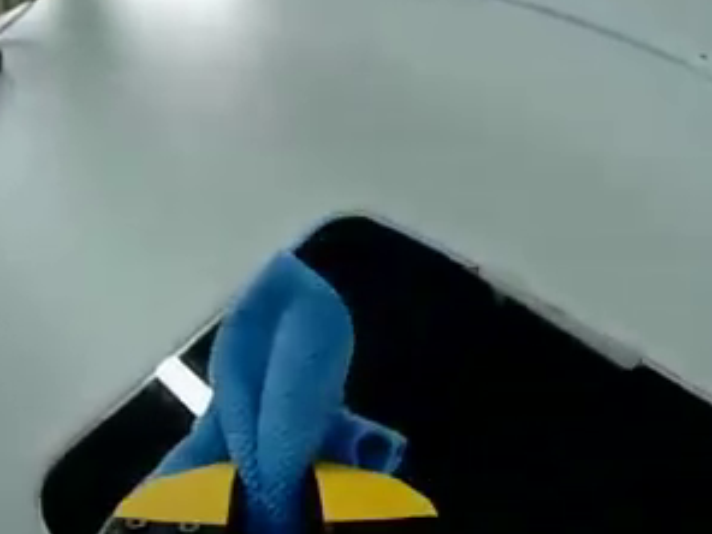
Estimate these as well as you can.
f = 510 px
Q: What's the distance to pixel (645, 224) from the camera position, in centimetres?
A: 20.0 centimetres, roughly.
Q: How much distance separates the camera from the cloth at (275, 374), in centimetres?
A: 11.4 centimetres or so.
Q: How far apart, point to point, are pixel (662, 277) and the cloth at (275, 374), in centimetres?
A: It comes to 16.0 centimetres.
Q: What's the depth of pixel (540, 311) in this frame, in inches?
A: It's roughly 6.5 inches from the lens.
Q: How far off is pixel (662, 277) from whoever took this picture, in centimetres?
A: It's about 18.0 centimetres away.
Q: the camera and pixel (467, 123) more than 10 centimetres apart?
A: yes
